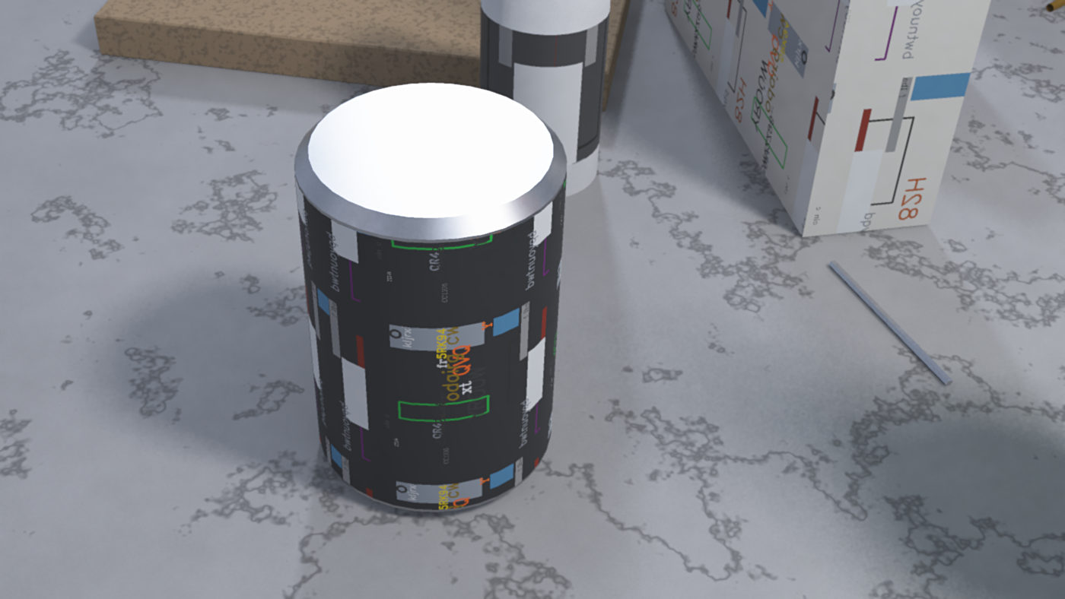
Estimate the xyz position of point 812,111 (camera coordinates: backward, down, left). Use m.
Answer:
(-0.498, -0.070, -0.104)

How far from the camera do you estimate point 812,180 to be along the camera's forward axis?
505mm

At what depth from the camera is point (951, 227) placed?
0.53 metres

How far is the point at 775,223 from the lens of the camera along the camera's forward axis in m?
0.53

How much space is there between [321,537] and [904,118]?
261 mm

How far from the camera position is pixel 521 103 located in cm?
50.8

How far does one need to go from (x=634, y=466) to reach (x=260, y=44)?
283mm

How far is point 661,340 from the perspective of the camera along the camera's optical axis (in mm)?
471

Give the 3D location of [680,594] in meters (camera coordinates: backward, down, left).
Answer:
(-0.385, 0.085, -0.043)

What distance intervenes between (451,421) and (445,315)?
0.130 feet

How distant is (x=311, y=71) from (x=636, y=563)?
30.2 cm

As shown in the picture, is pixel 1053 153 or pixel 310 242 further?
pixel 1053 153

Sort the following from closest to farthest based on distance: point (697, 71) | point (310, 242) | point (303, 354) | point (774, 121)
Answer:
1. point (310, 242)
2. point (303, 354)
3. point (774, 121)
4. point (697, 71)

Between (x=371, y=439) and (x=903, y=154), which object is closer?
(x=371, y=439)

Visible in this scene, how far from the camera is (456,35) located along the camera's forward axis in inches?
23.45

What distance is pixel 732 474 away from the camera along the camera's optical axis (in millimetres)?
422

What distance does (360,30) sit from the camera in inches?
23.46
